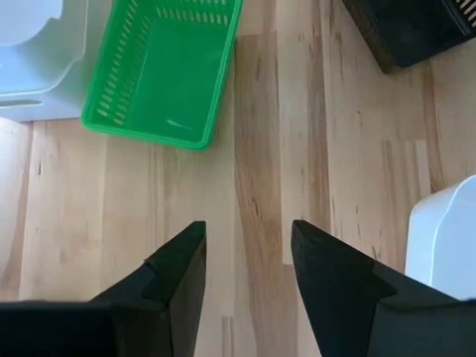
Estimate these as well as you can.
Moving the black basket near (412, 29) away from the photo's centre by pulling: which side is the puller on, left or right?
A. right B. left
A
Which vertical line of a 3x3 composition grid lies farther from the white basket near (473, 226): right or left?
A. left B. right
A
